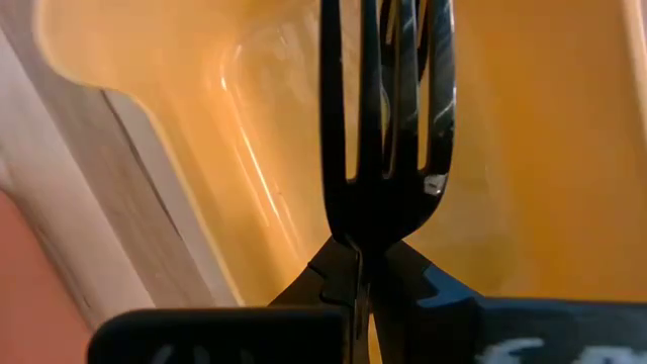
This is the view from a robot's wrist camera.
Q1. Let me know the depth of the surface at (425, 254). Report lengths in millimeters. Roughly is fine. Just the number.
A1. 173

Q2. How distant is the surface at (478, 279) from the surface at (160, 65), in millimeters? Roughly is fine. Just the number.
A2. 182

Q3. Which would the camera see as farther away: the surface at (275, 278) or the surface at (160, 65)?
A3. surface at (275, 278)

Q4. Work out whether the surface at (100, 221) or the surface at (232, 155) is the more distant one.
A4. surface at (100, 221)

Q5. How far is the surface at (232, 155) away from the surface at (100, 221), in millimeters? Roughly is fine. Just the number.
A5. 105

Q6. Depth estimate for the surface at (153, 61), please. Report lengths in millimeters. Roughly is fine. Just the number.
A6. 132

